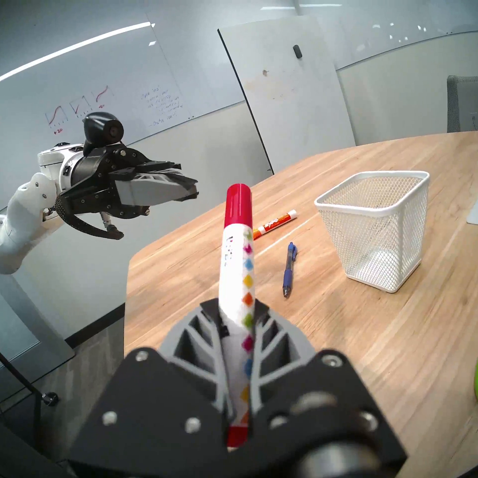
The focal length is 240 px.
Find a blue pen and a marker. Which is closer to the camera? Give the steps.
Blue pen: pixel (291, 258), depth ≈ 38.5 cm
Marker: pixel (237, 255), depth ≈ 12.3 cm
Comparison: 12.3 < 38.5
Closer: marker
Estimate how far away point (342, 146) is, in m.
2.52
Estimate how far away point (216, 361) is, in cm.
7.8
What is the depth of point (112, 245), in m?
1.90
